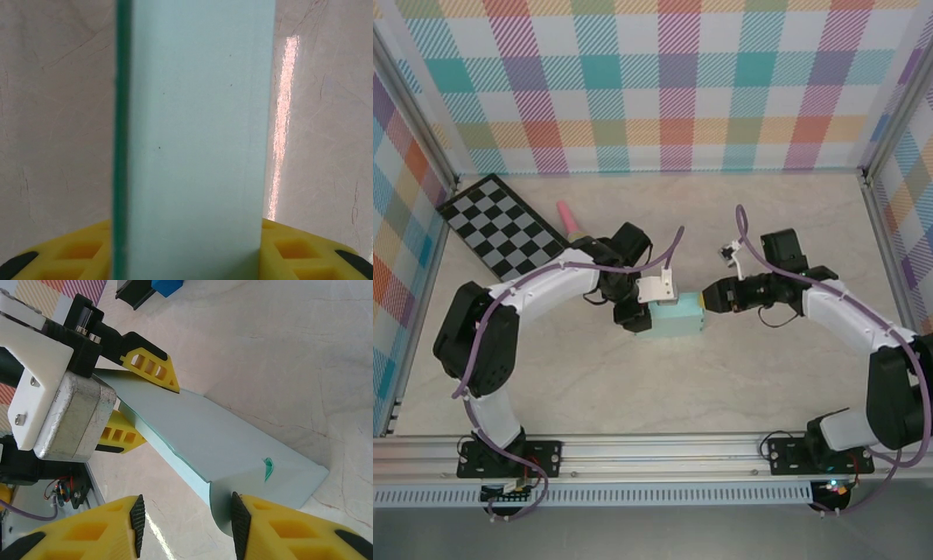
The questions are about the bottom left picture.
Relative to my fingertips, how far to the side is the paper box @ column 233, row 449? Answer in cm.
right by 2.7cm
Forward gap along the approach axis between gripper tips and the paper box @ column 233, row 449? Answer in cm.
4.2cm
